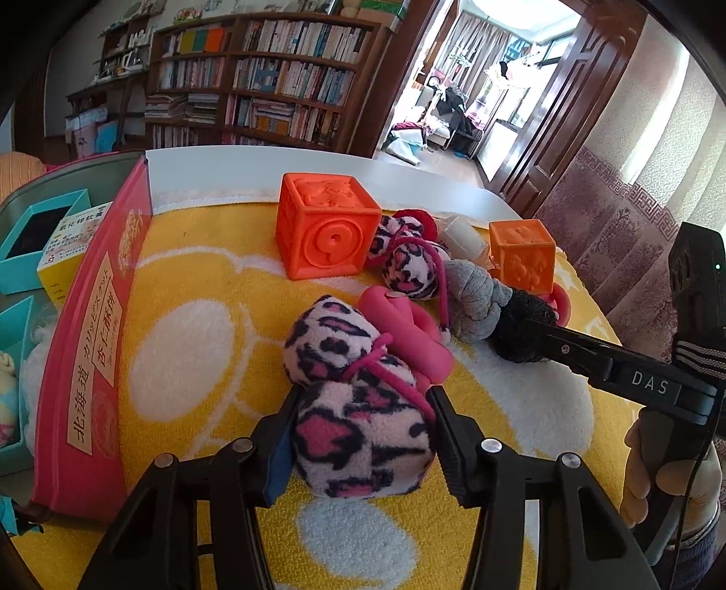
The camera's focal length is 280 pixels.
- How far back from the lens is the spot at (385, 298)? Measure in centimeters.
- approx. 14.1 cm
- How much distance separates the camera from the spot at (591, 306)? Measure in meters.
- approx. 0.313 m
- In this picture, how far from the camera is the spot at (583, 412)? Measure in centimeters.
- approx. 17.4 cm
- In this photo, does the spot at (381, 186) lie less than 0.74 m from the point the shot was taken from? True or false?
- true
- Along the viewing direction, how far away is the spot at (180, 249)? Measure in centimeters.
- approx. 16.0 cm
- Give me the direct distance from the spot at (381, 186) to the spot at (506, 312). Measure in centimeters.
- approx. 23.8 cm
